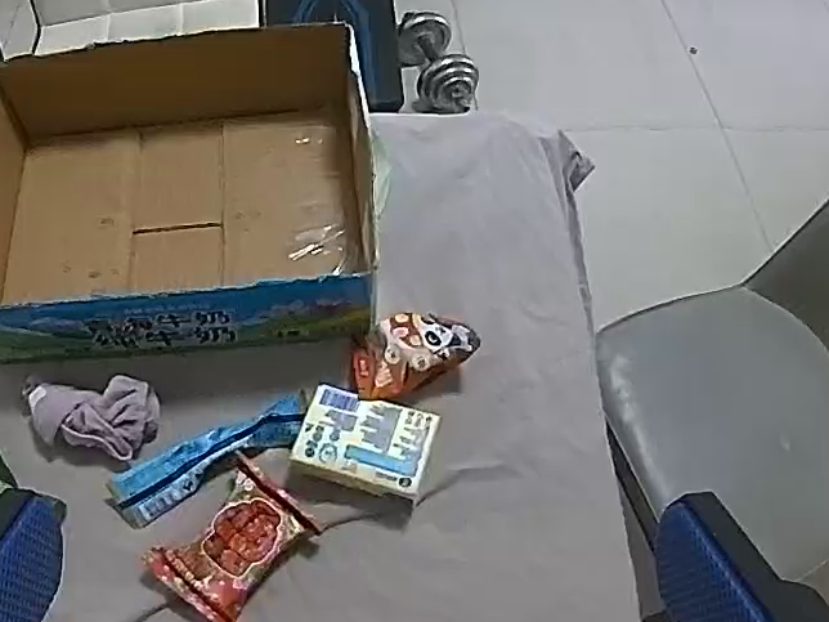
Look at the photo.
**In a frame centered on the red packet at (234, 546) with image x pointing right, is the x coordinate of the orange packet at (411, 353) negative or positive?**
positive

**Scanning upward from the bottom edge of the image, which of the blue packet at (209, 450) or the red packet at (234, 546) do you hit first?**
the red packet

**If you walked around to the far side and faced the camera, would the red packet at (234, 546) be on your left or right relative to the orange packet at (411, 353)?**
right

